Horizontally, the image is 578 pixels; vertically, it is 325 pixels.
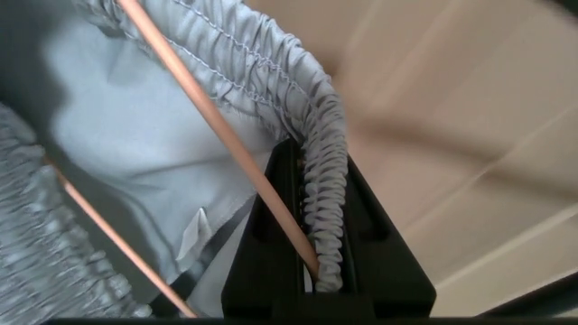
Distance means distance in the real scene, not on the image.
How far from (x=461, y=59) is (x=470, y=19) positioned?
1.79 inches

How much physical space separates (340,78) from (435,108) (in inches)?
5.60

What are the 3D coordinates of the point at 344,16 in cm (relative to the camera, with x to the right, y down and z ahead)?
(5.8, -15.0, 30.0)

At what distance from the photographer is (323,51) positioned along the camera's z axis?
12.92 inches

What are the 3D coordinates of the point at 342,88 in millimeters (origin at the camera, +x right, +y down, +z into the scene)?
(69, -92, 365)

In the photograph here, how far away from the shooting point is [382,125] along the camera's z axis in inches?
16.06

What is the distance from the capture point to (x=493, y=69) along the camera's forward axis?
0.35 m

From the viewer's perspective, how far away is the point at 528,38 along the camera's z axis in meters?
0.32

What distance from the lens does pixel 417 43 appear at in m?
0.32

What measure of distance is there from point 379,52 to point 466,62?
107 mm

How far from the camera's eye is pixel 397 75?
13.83 inches

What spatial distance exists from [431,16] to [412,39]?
0.03 metres

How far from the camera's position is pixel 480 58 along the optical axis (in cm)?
33.7

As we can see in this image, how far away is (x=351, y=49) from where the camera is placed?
0.33 m

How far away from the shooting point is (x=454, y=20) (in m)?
0.30

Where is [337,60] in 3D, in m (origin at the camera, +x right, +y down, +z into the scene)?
(0.057, -0.118, 0.335)

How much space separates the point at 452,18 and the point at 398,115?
128mm

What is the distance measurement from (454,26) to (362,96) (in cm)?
12.0
